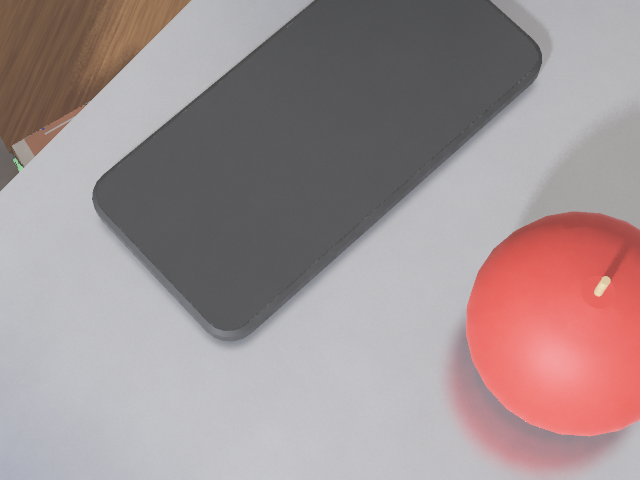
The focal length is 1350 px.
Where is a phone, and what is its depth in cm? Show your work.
Position in the image: (308, 148)
Endpoints: (250, 54), (389, 210)
Apparent size = √((389 − 250)² + (210 − 54)²) = 209 px
Real size ≈ 7.2 cm
Depth = focal length × real size / apparent size = 1350 × 7.2 / 209 = 46.5 cm
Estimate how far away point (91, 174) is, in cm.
44.7
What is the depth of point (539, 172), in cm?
44.8
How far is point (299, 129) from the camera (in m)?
0.444
